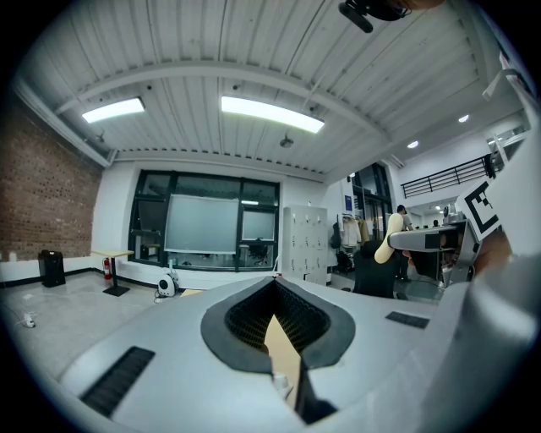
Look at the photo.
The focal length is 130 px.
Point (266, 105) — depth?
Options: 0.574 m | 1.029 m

1.029 m

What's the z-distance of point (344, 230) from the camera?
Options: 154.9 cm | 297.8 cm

297.8 cm

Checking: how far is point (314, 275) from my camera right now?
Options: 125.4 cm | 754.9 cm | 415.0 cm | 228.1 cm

228.1 cm

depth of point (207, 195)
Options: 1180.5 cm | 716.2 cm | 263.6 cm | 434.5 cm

263.6 cm

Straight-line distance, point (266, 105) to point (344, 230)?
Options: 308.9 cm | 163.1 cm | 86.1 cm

308.9 cm

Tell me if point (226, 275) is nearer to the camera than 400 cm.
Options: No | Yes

Yes

